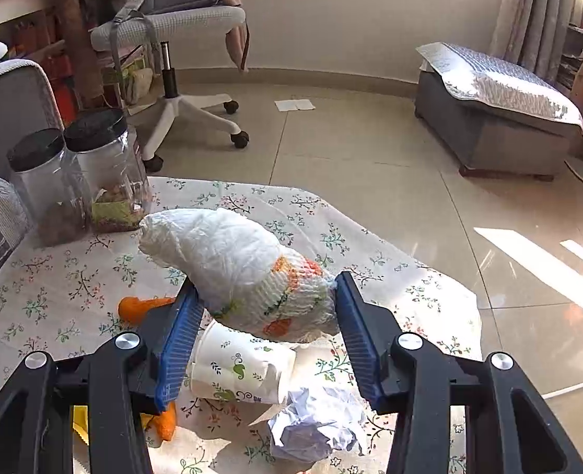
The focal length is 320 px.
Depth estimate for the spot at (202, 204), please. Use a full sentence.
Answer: Along the camera's viewing axis, the spot at (202, 204) is 475 mm out.
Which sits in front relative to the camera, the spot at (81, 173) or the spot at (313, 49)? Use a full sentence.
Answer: Out of the spot at (81, 173) and the spot at (313, 49), closest to the camera is the spot at (81, 173).
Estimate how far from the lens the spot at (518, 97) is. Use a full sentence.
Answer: From the viewpoint of this photo, the spot at (518, 97) is 802 mm away.
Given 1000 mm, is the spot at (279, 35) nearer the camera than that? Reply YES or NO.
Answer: NO
